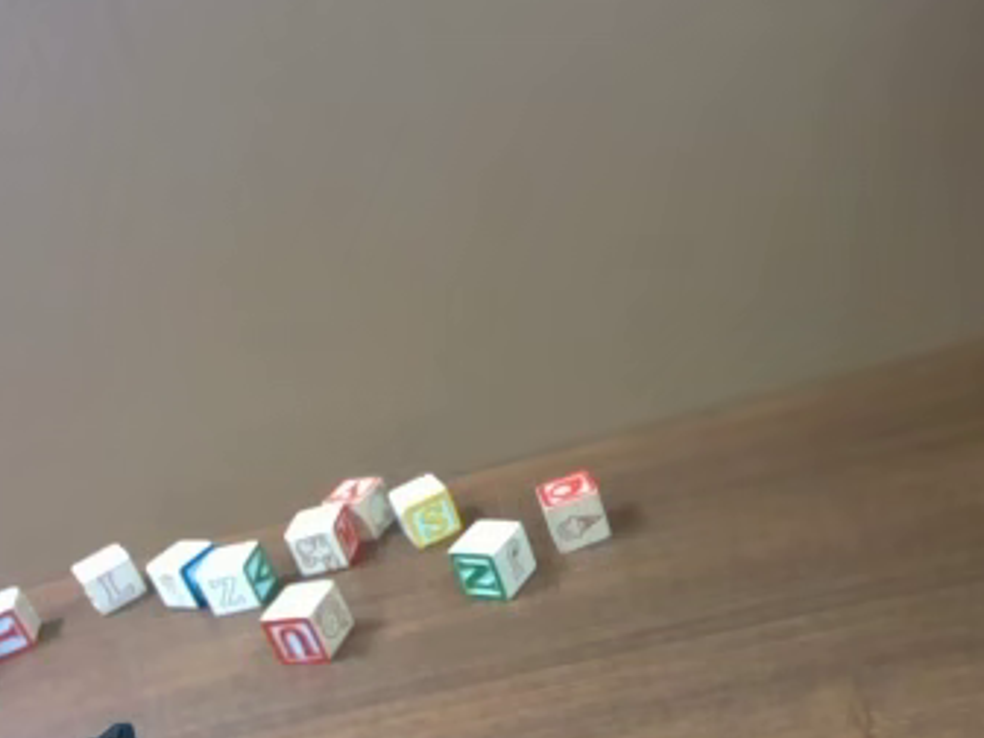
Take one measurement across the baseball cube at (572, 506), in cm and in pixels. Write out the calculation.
Real size ≈ 3.8 cm
Edge pixels: (563, 479), (585, 545)
Size in the image = √((585 − 563)² + (545 − 479)²) = 70 px
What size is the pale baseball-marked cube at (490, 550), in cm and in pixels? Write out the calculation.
Real size ≈ 4.2 cm
Edge pixels: (481, 519), (503, 597)
Size in the image = √((503 − 481)² + (597 − 519)²) = 81 px
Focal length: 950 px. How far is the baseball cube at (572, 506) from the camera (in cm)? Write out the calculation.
Depth = focal length × real size / size in the image = 950 × 3.8 / 70 = 51.6 cm
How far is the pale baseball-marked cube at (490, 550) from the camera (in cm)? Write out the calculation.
Depth = focal length × real size / size in the image = 950 × 4.2 / 81 = 49.3 cm
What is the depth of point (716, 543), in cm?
47.5
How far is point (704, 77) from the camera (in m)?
0.55
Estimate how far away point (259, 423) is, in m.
0.63
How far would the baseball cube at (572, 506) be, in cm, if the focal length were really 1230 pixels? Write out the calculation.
Depth = focal length × real size / size in the image = 1230 × 3.8 / 70 = 66.8 cm
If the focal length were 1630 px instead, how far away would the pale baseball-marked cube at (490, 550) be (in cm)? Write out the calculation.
Depth = focal length × real size / size in the image = 1630 × 4.2 / 81 = 84.5 cm
